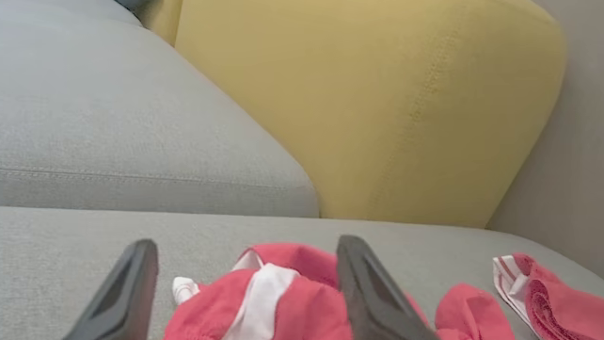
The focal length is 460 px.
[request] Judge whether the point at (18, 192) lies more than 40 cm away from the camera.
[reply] yes
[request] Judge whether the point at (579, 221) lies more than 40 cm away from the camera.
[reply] yes
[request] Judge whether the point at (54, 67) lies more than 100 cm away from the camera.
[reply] no
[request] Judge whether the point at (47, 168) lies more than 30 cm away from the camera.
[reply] yes
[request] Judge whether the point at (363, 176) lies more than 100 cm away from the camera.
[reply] no
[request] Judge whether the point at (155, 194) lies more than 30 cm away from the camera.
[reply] yes
